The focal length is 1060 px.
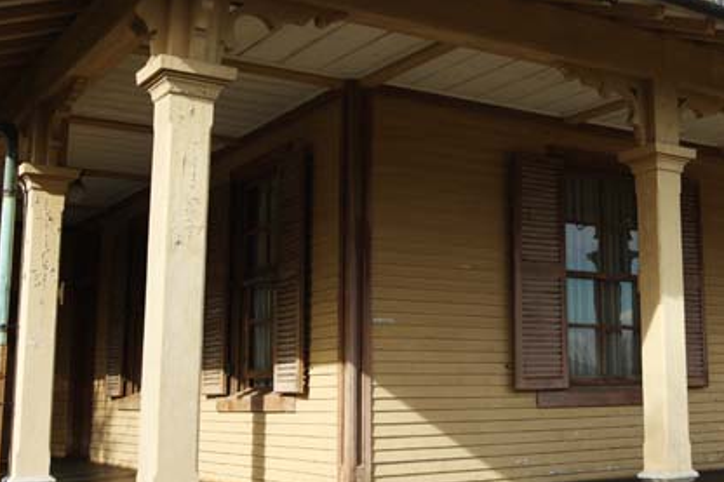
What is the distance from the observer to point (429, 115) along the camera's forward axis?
7.05m

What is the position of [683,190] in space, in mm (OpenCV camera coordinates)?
(2520, -399, 8065)

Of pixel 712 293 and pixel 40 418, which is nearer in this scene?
pixel 40 418

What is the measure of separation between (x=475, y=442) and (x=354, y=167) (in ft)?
6.39

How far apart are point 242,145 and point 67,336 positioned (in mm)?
4907

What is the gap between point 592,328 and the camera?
7.52 metres

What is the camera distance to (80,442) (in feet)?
40.1

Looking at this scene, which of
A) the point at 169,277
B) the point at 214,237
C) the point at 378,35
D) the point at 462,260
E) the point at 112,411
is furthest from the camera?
the point at 112,411

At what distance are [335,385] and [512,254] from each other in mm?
1487

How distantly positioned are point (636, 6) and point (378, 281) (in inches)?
99.2

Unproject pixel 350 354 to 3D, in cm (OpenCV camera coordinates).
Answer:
(-5, 69, 664)

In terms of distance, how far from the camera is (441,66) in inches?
254

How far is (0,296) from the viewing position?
21.2ft

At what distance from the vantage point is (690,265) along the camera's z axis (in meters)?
7.95

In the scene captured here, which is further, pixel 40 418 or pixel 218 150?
pixel 218 150

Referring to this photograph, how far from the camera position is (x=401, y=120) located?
695cm

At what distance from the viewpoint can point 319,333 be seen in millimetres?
7031

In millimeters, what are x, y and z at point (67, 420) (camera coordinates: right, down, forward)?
(-3160, 1956, 12452)

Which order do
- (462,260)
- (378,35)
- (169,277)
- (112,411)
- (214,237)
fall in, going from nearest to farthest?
(169,277)
(378,35)
(462,260)
(214,237)
(112,411)

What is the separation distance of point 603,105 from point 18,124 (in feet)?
12.0

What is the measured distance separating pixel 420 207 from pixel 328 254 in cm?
67

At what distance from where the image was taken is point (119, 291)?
1105 centimetres
